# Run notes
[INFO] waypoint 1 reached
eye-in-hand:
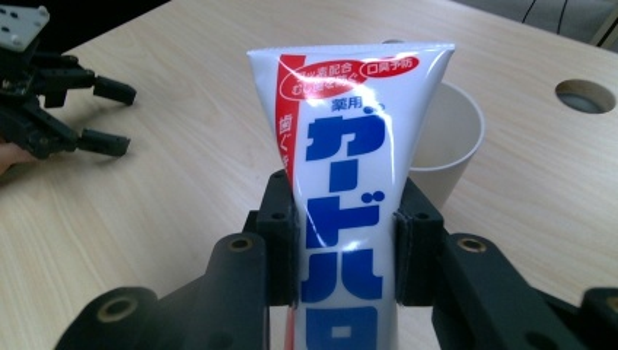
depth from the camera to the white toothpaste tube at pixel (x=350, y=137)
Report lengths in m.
0.081 m.
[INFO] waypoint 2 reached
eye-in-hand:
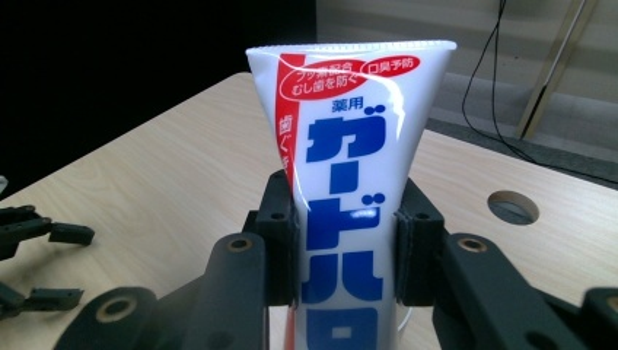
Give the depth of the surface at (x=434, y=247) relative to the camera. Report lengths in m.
0.077 m.
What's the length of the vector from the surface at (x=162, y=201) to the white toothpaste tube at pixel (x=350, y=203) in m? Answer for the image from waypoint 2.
0.382 m.
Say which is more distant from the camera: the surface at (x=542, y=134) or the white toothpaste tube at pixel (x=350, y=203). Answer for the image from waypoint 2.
The surface at (x=542, y=134).
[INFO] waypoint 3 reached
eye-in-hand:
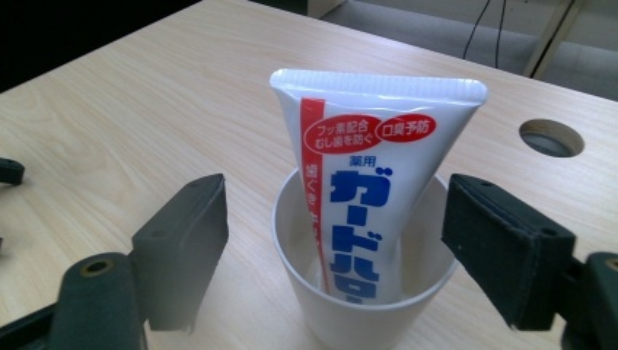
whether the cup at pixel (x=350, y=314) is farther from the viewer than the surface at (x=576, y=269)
Yes.
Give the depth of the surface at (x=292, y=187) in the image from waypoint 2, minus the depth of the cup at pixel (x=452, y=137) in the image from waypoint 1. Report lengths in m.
-0.124 m.
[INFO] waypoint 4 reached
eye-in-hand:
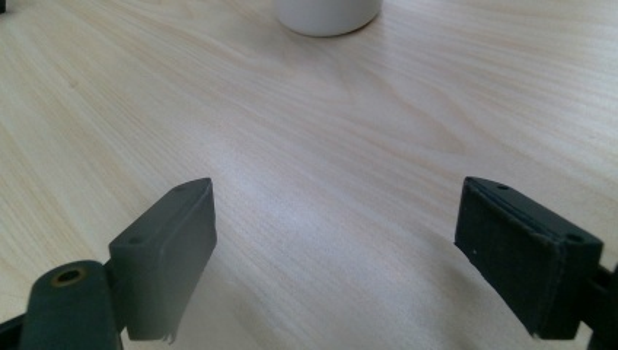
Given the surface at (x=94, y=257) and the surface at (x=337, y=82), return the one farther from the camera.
The surface at (x=337, y=82).
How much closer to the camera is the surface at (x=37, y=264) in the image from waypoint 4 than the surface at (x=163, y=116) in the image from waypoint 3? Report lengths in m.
0.209 m.
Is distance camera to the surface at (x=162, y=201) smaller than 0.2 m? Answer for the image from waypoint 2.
No.
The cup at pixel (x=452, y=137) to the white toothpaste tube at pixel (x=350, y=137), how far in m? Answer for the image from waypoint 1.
0.152 m.
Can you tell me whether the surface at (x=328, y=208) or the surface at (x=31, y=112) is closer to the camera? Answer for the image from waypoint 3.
The surface at (x=328, y=208).
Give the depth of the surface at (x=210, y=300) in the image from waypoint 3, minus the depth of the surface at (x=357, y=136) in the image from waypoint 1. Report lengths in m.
0.125 m.
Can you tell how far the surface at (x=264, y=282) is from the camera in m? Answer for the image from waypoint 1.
0.060 m.
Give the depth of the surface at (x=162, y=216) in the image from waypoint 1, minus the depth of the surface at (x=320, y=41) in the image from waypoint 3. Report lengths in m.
-0.138 m.
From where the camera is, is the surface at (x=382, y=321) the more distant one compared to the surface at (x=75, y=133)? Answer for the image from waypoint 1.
No.
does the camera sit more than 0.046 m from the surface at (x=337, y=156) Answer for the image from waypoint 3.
Yes.
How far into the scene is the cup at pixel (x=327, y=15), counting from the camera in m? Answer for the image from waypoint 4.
0.177 m.
